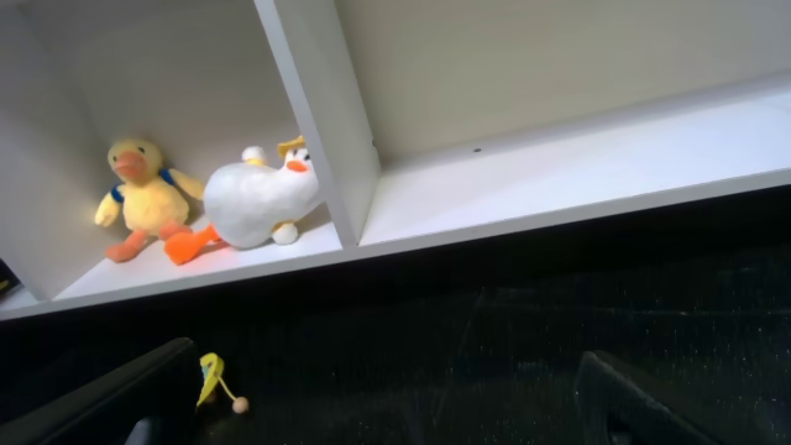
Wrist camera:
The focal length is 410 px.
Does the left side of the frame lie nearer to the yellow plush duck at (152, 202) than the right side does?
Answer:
Yes
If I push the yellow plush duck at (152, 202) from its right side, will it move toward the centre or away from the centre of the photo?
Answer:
Away from the centre
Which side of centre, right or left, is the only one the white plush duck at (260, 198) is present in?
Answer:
Left
